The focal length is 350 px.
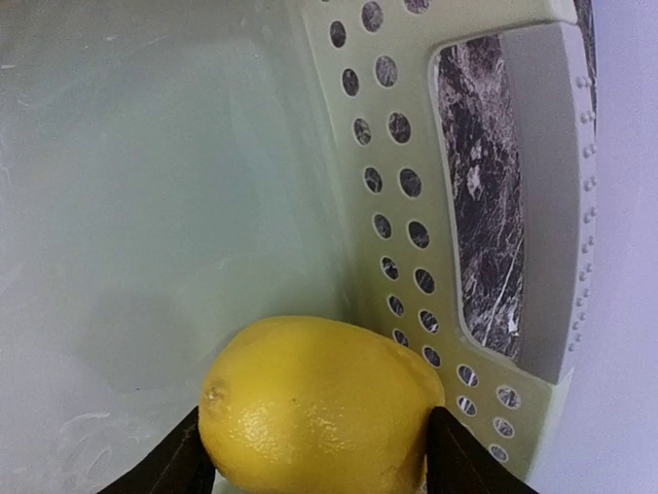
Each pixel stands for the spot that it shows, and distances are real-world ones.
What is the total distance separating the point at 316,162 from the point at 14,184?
0.092 metres

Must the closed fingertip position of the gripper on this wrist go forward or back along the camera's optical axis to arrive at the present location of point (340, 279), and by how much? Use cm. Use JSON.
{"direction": "forward", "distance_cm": 3.2}

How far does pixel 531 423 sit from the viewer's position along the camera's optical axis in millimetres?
75

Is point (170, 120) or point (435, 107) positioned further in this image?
point (170, 120)

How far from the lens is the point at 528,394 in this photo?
0.074 meters

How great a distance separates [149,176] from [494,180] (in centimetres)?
15.5

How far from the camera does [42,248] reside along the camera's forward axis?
3.09 inches

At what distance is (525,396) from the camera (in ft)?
0.245

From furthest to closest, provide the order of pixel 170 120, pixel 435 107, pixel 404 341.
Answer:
pixel 404 341
pixel 170 120
pixel 435 107

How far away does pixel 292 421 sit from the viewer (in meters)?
0.073

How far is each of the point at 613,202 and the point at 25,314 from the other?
0.386 meters

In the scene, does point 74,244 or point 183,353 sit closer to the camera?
point 74,244

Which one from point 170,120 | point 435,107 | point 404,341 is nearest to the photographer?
point 435,107

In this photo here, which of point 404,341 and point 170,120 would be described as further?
point 404,341

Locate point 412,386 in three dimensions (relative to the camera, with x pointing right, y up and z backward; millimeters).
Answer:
(25, -37, -87)

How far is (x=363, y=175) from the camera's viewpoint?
0.324ft

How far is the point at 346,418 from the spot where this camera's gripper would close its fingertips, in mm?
23

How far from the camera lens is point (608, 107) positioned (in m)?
0.229

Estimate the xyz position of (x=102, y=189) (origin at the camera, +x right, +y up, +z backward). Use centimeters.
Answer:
(-6.0, 1.6, -8.4)

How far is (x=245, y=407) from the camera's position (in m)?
0.075

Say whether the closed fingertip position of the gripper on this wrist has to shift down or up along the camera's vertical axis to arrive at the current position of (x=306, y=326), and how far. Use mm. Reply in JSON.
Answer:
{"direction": "up", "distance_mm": 31}

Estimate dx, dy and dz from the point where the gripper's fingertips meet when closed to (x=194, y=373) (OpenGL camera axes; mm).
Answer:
(-42, 10, -14)

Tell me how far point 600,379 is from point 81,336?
14.83 inches

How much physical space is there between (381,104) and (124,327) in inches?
3.78

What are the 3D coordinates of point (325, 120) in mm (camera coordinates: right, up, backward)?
(2, 39, -103)

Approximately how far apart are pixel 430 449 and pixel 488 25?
0.103 metres

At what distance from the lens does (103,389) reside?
93 mm
